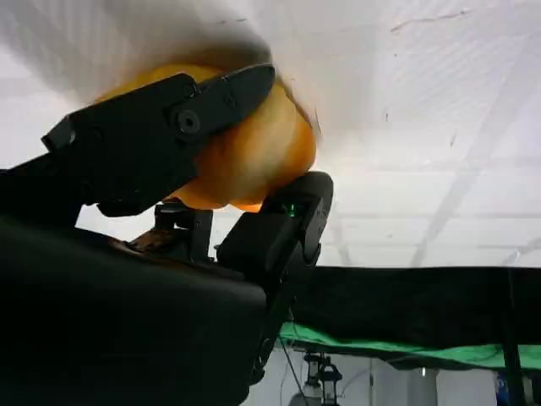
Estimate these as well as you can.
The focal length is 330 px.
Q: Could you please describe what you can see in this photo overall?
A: A black robotic gripper holds a rounded orange and yellow object against a white surface marked with thin lines and small dark specks. Beyond the surface there is a dark area with a strip of green material, and some equipment is partly visible near the bottom.
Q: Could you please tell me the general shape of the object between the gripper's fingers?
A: Rounded and bulging
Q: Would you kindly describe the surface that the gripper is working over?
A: It is a white surface with faint lines and a few small dark marks.
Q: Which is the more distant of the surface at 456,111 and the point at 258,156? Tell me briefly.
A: Looks like the surface at 456,111.
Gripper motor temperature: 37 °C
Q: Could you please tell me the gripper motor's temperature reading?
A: 37 °C
